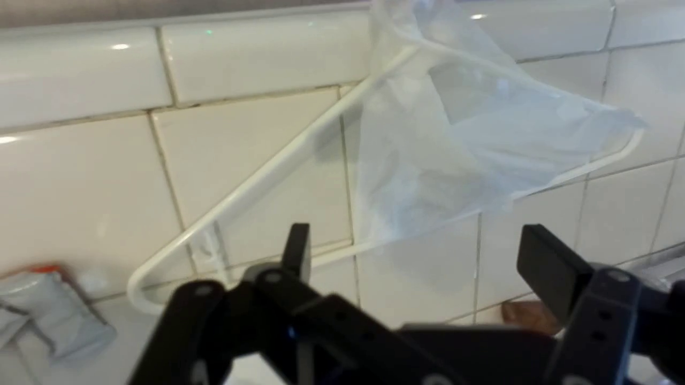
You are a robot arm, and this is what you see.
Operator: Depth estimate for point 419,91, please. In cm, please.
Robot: Approx. 26.8 cm.
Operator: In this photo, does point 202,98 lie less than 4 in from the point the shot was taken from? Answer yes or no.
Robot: No.
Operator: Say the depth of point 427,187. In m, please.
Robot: Approx. 0.299 m.
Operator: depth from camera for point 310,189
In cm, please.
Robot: Approx. 26.9 cm.
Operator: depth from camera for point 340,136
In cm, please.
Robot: Approx. 26.1 cm.
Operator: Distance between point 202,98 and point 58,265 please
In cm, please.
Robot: Approx. 13.2 cm.
